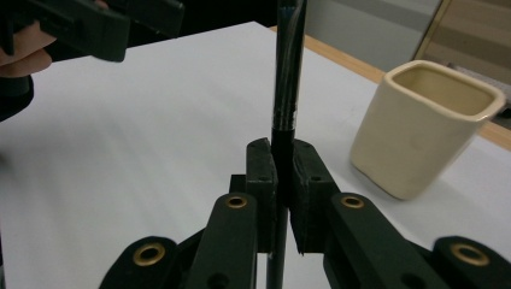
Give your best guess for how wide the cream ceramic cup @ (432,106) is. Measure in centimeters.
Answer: 8.3 cm
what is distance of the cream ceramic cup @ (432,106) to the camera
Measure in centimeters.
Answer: 19.6 cm
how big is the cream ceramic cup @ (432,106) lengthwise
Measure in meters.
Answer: 0.127 m
